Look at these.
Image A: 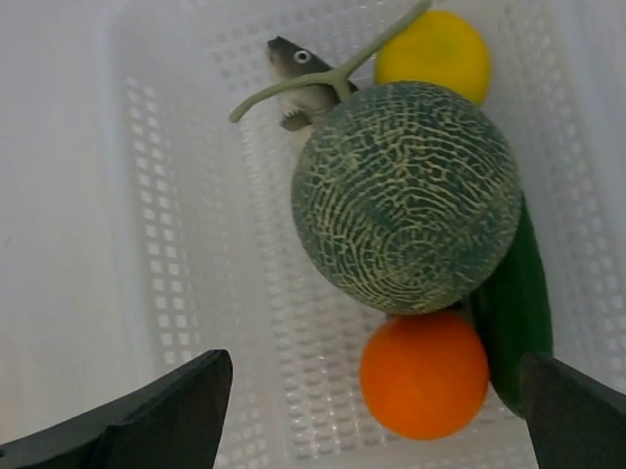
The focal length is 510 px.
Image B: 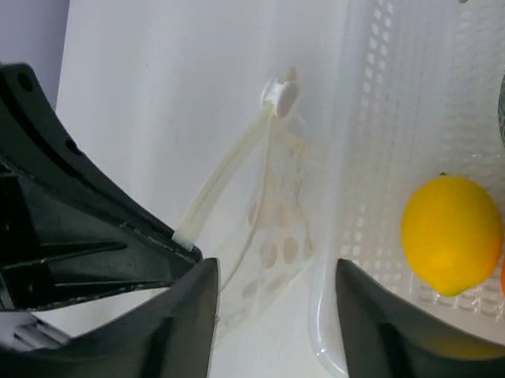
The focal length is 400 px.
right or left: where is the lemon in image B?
right
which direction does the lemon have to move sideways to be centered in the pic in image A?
left
